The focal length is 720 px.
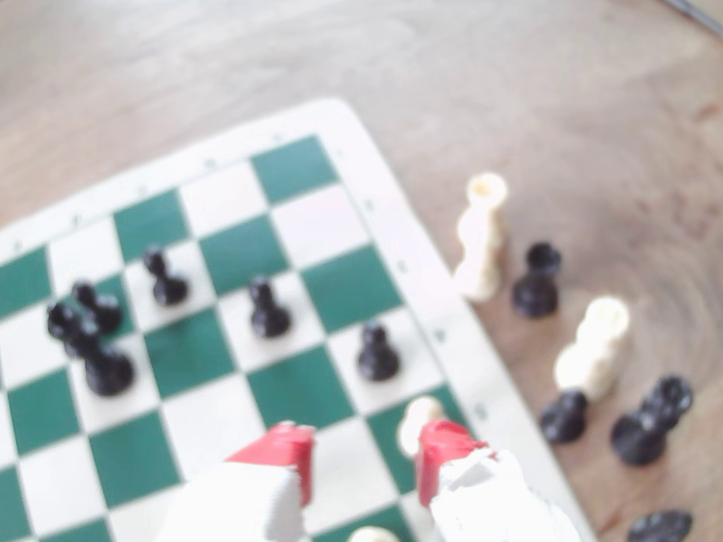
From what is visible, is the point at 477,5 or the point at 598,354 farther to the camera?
the point at 477,5

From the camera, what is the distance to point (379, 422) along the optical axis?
0.891 ft

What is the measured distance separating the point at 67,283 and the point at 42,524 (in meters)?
0.12

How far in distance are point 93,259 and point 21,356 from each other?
0.194 ft

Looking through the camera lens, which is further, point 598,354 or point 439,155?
point 439,155

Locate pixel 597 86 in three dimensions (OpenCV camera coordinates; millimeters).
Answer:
(131, -104, 367)

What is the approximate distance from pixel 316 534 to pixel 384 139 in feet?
0.64

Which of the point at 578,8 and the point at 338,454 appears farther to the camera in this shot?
the point at 578,8

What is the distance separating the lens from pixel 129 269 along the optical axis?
31.8 cm

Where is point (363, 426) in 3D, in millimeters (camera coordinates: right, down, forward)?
(1, 60, 271)

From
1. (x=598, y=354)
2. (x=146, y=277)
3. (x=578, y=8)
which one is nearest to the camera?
(x=598, y=354)

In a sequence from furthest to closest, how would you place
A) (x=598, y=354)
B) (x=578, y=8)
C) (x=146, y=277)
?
(x=578, y=8) > (x=146, y=277) > (x=598, y=354)

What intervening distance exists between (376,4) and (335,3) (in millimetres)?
25

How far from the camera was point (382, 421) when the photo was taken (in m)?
0.27

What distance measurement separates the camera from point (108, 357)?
0.28 m

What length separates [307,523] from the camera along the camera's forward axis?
0.825 feet

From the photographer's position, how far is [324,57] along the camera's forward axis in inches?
15.27

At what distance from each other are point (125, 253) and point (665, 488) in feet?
0.85

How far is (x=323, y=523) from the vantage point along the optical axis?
0.25 metres

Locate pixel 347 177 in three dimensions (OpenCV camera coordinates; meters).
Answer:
(-0.007, -0.044, 0.338)

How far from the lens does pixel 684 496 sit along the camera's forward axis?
0.802 ft

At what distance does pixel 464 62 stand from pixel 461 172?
8.2 centimetres

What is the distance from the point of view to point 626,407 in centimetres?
26.8
